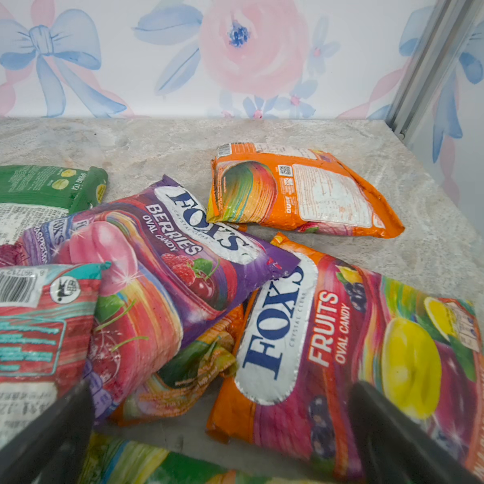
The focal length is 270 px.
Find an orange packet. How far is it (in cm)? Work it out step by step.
Position in the image: (279, 187)
Opposite edges: (213, 180), (385, 199)
Size in pixels = sqrt((385 - 213)**2 + (199 - 180)**2) = 173 px
True size ~ 15.1 cm
Distance = focal length * true size / size in pixels = 270 * 15.1 / 173 = 23.6 cm
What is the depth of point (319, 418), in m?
0.13
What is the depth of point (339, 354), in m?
0.15
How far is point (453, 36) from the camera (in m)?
0.34
